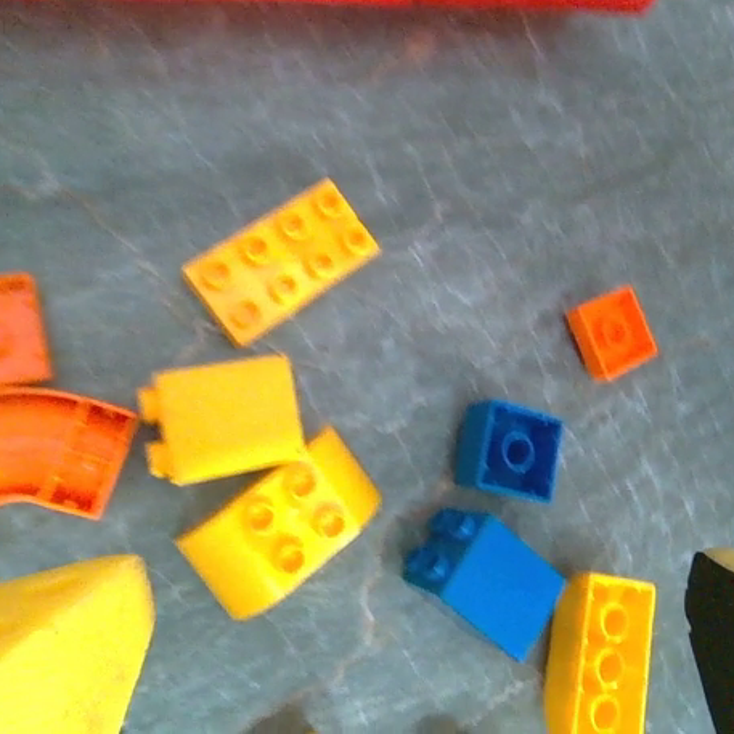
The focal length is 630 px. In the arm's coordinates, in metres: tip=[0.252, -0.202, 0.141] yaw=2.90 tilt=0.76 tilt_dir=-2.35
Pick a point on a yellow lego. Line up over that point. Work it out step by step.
Yellow lego: pixel (305, 509)
Spot straight below the gripper: (263, 527)
Gap right in the picture ≈ 0.013 m
Gap up in the picture ≈ 0.004 m
Picture right, in the arm's axes = (cos(yaw), sin(yaw)) = (cos(2.90), sin(2.90)) = (-0.971, 0.239)
Picture up, in the arm's axes = (-sin(yaw), cos(yaw)) = (-0.239, -0.971)
Move = gap right · picture right + gap up · picture up = 0.013 · (-0.971, 0.239) + 0.004 · (-0.239, -0.971) = (-0.014, -0.001) m
New position = tip + move = (0.252, -0.202) + (-0.014, -0.001) = (0.238, -0.203) m
Distance to move = √((-0.014)² + (-0.001)²) = 0.014 m
Already lined up (within 0.02 m)? 0.014 < 0.02, so yes
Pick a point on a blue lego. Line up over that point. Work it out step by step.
Blue lego: pixel (473, 564)
Spot straight below the gripper: (263, 527)
Gap right in the picture ≈ 0.066 m
Gap up in the picture ≈ -0.015 m
Picture right, in the arm's axes = (cos(yaw), sin(yaw)) = (cos(2.90), sin(2.90)) = (-0.971, 0.239)
Picture up, in the arm's axes = (-sin(yaw), cos(yaw)) = (-0.239, -0.971)
Move = gap right · picture right + gap up · picture up = 0.066 · (-0.971, 0.239) + (-0.015) · (-0.239, -0.971) = (-0.061, 0.030) m
New position = tip + move = (0.252, -0.202) + (-0.061, 0.030) = (0.191, -0.172) m
Distance to move = √((-0.061)² + 0.030²) = 0.068 m
Already lined up (within 0.02 m)? 0.068 ≥ 0.02, so no
